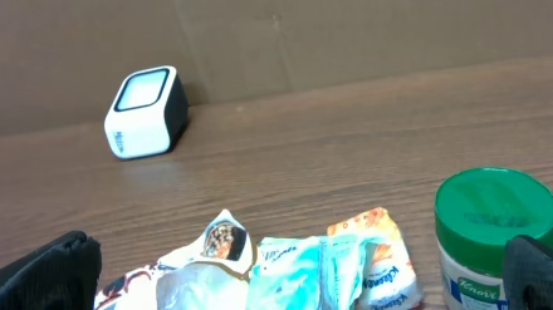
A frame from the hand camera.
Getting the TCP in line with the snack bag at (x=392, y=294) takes 5.3 centimetres to the right and 15.1 centimetres down.
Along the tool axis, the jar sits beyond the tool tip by 11.3 centimetres.
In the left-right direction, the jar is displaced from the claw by 10.4 centimetres to the right.
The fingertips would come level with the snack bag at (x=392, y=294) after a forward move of 11.8 centimetres.
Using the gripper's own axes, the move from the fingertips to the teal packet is 0.2 centimetres to the left, 11.3 centimetres down and 9.0 centimetres forward.
